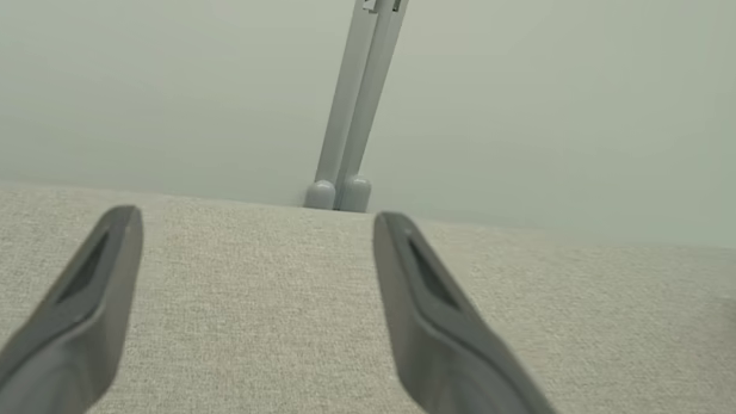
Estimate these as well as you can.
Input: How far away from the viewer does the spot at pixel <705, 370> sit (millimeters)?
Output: 382 mm
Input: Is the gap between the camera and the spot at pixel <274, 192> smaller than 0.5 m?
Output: no
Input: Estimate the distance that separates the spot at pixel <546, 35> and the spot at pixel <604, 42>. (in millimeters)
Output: 83 mm
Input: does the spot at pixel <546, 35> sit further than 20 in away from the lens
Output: yes
